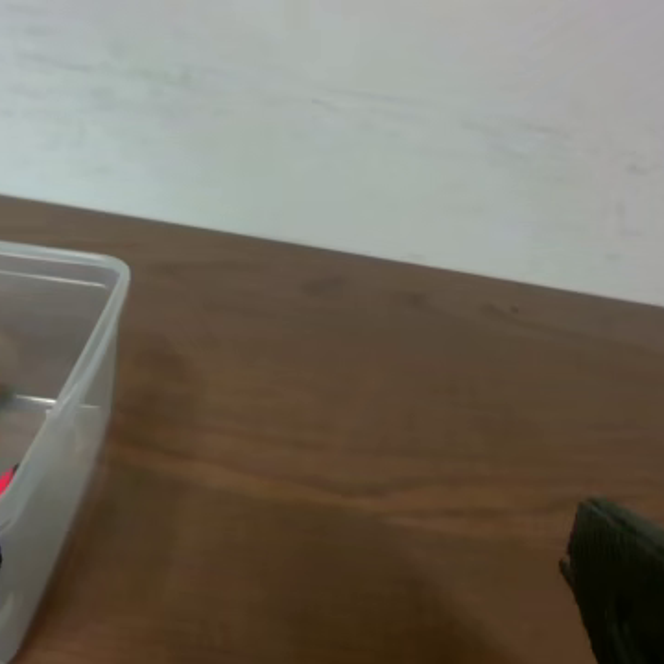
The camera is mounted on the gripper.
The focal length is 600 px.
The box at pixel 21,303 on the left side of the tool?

Yes

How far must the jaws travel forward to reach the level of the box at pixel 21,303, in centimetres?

Around 23.6 cm

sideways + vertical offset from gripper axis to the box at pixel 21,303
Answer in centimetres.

Left: 14.4 cm, then down: 5.4 cm

